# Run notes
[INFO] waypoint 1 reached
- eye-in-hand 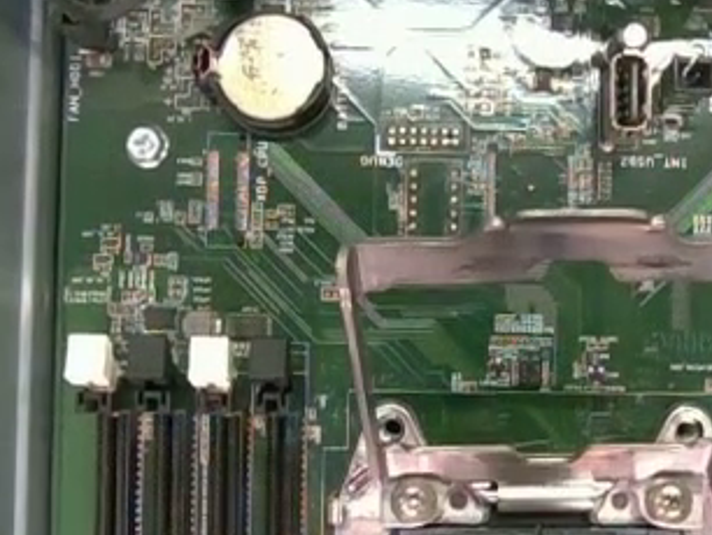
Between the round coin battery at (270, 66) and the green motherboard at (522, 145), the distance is 49mm.
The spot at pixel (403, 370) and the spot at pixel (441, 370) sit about 7mm from each other.
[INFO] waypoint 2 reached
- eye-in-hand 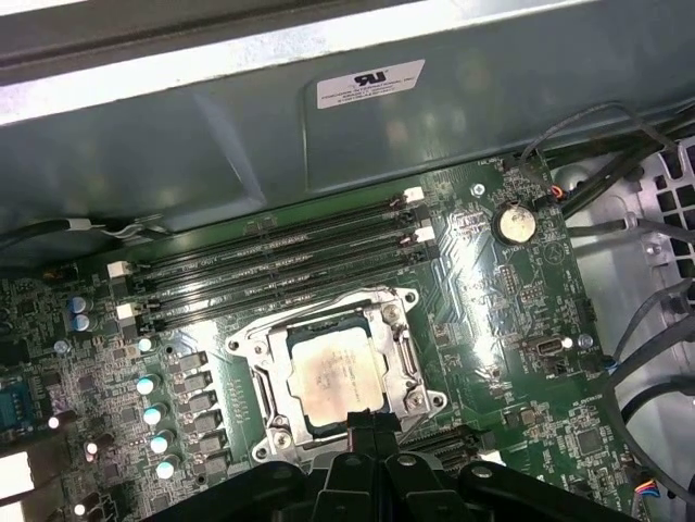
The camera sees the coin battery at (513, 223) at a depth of 231mm.
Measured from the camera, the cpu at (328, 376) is 215mm away.
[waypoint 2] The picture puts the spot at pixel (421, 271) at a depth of 231mm.
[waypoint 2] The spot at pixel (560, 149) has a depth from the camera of 257mm.
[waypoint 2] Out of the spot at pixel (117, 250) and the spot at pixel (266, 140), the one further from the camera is the spot at pixel (117, 250).
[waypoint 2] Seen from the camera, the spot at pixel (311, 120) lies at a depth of 135mm.
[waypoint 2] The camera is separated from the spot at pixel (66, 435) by 212mm.
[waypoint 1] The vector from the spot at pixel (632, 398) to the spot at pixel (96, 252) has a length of 105mm.
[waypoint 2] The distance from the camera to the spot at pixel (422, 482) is 103mm.
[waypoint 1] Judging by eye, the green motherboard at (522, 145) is 175mm from the camera.
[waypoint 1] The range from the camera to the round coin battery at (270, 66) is 176mm.
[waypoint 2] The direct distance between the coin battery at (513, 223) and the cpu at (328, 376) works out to 127mm.
